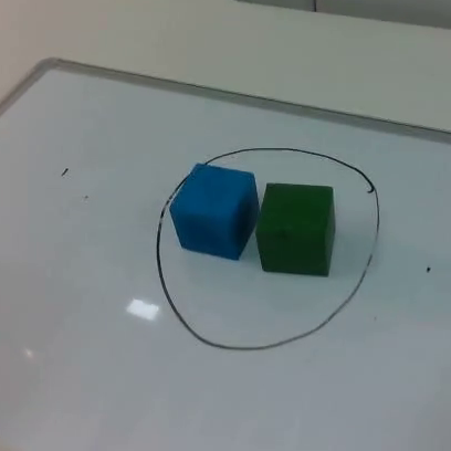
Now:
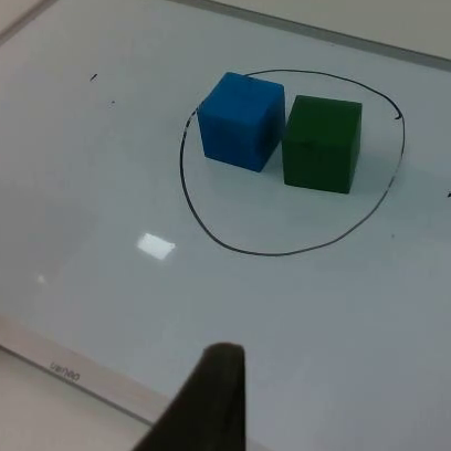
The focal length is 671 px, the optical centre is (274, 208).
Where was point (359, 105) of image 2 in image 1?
[331, 189]
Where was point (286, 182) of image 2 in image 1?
[265, 269]
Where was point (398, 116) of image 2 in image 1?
[371, 189]
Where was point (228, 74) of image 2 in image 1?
[198, 166]
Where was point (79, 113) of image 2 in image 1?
[52, 210]
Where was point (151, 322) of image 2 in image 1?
[137, 433]
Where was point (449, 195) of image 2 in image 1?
[427, 269]
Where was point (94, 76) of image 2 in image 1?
[65, 171]
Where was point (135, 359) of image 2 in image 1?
out of view
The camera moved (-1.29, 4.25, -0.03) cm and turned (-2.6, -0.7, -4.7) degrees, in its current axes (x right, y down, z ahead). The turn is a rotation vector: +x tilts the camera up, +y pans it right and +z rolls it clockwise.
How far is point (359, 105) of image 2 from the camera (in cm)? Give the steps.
Match in image 1: (331, 189)
Lens distortion: small
With the camera's turn undone = (331, 189) rotated by (2.6, 0.7, 4.7) degrees = (342, 164)
Parallax in y = 164 - 105 = 59 px
Pixels from centre = 164 - 208 = -44 px
Depth = (focal length * move down - pixels from centre * move ahead) / parallax = (671 * 4.25 - (-44) * (-0.03)) / 59 = (2851.75 - 1.32) / 59 = 2850.43 / 59 = 48.3 cm
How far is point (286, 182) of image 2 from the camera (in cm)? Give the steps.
Match in image 1: (265, 269)
Lens distortion: small
With the camera's turn undone = (265, 269) rotated by (2.6, 0.7, 4.7) degrees = (269, 238)
Parallax in y = 238 - 182 = 56 px
Pixels from centre = 238 - 208 = 30 px
Depth = (focal length * move down - pixels from centre * move ahead) / parallax = (671 * 4.25 - 30 * (-0.03)) / 56 = (2851.75 - (-0.9)) / 56 = 2852.65 / 56 = 50.9 cm
